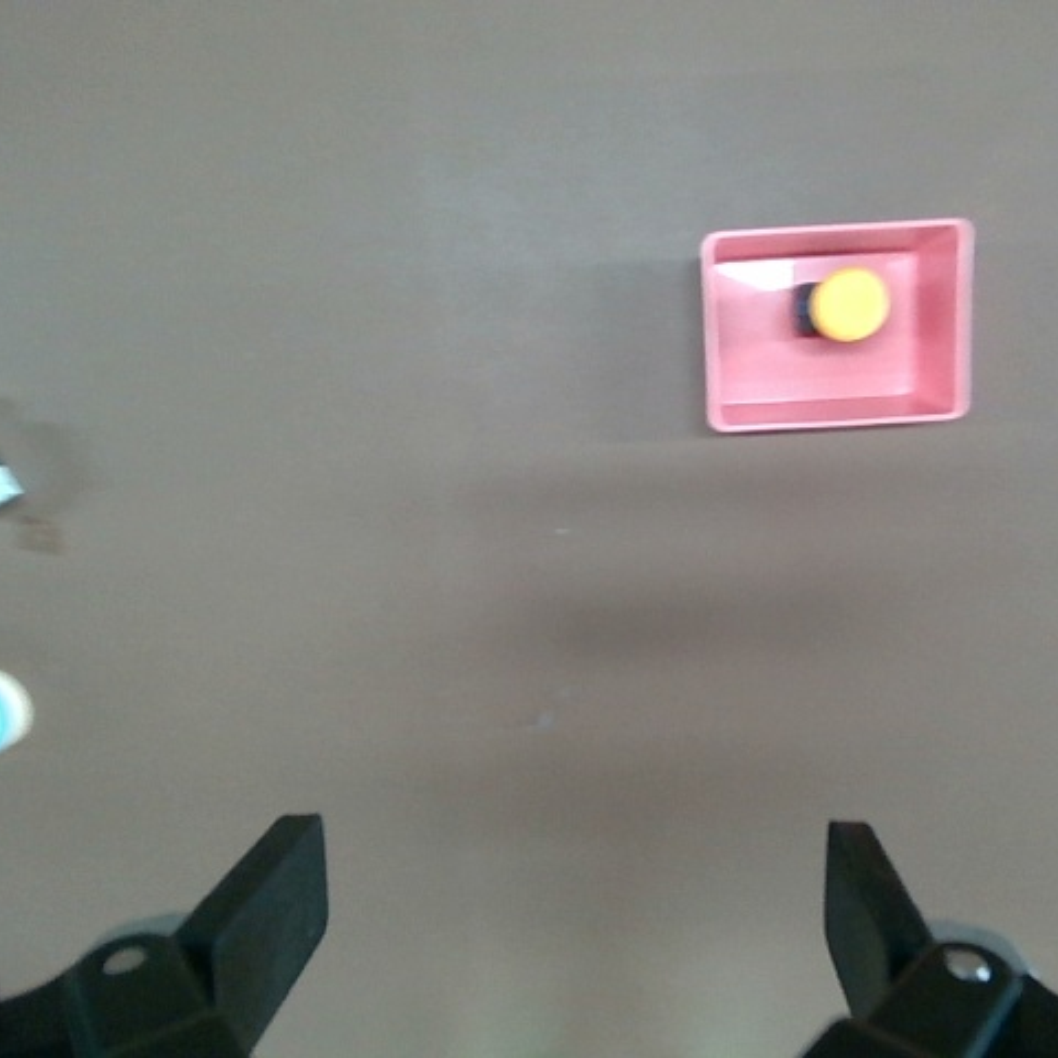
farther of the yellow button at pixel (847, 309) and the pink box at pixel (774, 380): pink box
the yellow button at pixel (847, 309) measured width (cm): 4
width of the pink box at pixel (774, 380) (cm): 15
